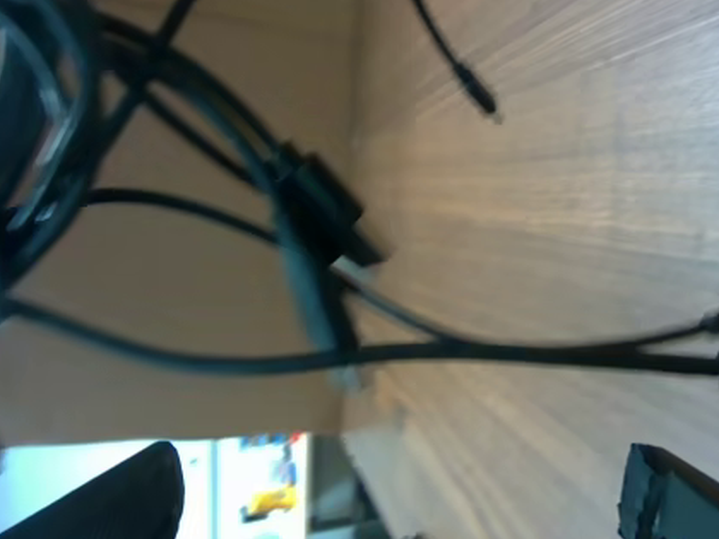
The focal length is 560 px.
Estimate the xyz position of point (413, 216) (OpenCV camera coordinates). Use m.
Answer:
(0.062, -0.059, 0.622)

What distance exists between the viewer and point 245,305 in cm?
91.6

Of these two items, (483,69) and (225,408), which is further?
(225,408)

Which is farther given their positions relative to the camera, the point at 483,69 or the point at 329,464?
the point at 329,464

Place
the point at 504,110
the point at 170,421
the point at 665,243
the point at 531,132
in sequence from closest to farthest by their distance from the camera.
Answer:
the point at 665,243 → the point at 531,132 → the point at 504,110 → the point at 170,421

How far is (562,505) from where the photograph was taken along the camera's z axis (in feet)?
1.138

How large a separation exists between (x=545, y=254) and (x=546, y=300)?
31mm

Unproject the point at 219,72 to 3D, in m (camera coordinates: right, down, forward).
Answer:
(-0.207, -0.296, 0.853)

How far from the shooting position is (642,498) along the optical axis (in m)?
0.087

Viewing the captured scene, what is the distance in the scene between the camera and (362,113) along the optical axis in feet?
2.788

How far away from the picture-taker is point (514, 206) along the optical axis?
1.326ft

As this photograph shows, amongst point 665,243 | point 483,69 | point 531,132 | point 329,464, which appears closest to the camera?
point 665,243

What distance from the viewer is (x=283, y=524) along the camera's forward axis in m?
2.255

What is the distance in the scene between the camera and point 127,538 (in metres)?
0.080

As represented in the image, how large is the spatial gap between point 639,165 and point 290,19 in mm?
717

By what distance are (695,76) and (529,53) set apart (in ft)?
0.515

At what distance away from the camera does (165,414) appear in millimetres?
917

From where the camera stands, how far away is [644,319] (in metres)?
0.275

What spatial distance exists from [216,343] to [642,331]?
0.744 meters

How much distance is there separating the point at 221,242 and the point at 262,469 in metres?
1.596

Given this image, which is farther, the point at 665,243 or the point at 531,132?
the point at 531,132

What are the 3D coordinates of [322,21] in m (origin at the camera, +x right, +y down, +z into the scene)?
(-0.055, -0.388, 0.873)

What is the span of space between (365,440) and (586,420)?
0.550 m
